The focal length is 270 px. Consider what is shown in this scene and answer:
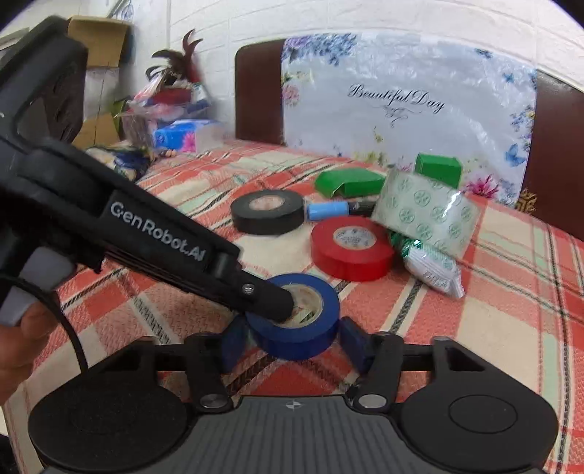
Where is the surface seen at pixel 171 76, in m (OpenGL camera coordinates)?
(-0.336, 0.491, -0.556)

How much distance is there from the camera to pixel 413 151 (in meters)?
0.39

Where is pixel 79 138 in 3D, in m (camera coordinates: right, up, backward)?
(-0.810, 0.449, -0.696)

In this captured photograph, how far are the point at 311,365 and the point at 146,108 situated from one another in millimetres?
666

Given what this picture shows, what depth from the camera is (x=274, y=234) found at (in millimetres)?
245

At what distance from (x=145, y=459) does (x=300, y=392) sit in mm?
97

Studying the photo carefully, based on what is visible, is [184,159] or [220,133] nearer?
[184,159]

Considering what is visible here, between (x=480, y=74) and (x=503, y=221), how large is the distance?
225mm

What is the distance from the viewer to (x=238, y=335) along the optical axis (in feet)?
0.38

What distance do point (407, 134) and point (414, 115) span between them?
0.116 ft

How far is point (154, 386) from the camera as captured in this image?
5.7cm

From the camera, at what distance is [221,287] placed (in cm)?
10.1

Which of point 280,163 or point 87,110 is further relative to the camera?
point 87,110

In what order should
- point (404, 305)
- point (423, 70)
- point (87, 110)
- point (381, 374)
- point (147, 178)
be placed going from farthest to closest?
1. point (87, 110)
2. point (147, 178)
3. point (423, 70)
4. point (404, 305)
5. point (381, 374)

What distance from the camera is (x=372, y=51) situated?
0.34 metres

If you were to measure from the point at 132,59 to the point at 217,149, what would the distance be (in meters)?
0.84

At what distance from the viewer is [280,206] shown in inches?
10.14

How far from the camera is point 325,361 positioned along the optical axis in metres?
0.14

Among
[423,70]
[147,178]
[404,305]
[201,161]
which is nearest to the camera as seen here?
[404,305]

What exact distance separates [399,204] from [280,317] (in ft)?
0.38

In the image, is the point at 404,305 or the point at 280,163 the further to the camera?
the point at 280,163

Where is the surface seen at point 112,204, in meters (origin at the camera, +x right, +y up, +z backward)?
(-0.052, 0.015, -0.063)

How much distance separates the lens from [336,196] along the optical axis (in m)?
0.30
